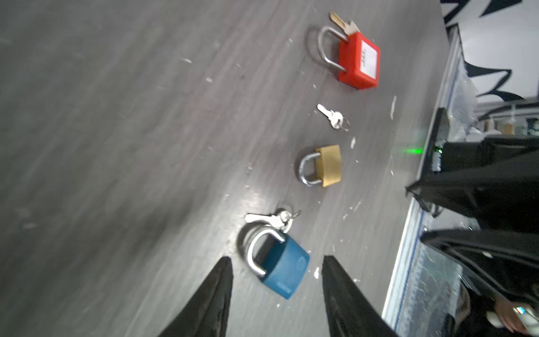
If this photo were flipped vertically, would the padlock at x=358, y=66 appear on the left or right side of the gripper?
right
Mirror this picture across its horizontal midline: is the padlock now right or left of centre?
right
